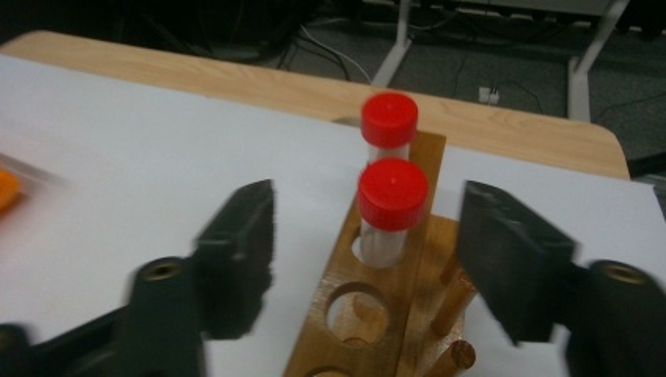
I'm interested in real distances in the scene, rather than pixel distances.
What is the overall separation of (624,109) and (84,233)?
1.687m

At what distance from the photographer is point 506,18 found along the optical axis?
175.9 centimetres

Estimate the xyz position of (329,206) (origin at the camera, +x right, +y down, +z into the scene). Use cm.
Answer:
(-0.2, 1.4, 26.0)

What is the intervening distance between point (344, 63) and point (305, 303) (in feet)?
4.998

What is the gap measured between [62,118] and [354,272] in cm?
37.3

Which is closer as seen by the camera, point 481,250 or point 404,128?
point 481,250

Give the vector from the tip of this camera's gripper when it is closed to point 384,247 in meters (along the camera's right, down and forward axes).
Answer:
(0.009, 0.014, 0.005)

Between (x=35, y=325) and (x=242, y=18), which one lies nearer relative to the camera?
(x=35, y=325)

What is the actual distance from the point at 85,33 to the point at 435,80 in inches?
53.66

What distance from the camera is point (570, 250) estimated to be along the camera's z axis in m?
0.065

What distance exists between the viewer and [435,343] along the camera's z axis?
0.179m

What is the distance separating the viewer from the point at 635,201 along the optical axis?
0.249m

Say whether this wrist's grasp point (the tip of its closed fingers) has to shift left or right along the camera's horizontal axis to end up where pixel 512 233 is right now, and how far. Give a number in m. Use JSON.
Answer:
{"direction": "right", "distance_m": 0.030}

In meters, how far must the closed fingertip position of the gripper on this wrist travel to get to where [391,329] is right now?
0.044

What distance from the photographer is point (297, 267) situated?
0.228m

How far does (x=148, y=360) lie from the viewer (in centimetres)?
4.4

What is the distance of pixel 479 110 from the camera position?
356mm

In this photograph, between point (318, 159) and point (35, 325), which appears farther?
point (318, 159)

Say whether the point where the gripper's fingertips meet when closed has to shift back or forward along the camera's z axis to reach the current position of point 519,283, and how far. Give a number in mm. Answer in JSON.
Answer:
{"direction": "back", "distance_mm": 42}

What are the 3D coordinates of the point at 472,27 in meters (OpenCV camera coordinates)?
(0.708, -0.814, 1.721)

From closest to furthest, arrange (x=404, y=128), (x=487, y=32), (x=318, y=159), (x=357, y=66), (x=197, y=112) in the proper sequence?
(x=404, y=128) < (x=318, y=159) < (x=197, y=112) < (x=357, y=66) < (x=487, y=32)

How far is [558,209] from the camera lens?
248mm

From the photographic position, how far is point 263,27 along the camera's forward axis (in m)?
1.499

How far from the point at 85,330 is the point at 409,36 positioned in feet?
5.984

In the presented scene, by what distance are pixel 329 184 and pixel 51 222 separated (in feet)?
0.711

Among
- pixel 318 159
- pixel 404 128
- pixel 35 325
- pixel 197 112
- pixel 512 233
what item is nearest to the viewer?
pixel 512 233

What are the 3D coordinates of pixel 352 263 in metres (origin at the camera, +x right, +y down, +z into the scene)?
(0.008, 0.030, 0.134)
